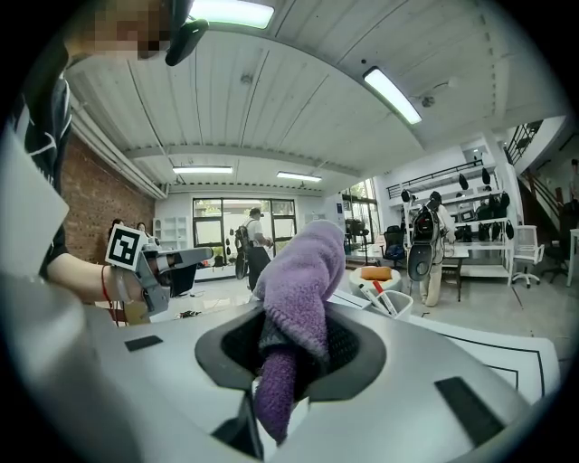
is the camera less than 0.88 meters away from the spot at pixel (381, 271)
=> no
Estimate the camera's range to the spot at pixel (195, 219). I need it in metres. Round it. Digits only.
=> 3.8
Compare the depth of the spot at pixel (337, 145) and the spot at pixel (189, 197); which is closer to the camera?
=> spot at pixel (337, 145)
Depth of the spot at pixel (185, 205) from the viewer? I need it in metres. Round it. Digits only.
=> 3.5
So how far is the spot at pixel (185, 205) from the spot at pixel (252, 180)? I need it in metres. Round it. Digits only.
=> 2.3
